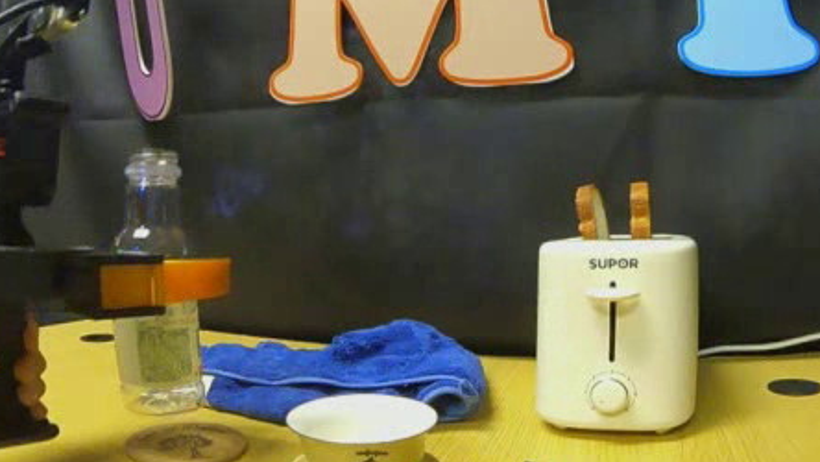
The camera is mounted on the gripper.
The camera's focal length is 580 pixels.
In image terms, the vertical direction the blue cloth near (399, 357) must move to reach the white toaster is up.
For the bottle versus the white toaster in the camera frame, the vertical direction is down.
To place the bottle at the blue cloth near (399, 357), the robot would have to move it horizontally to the right in the image.
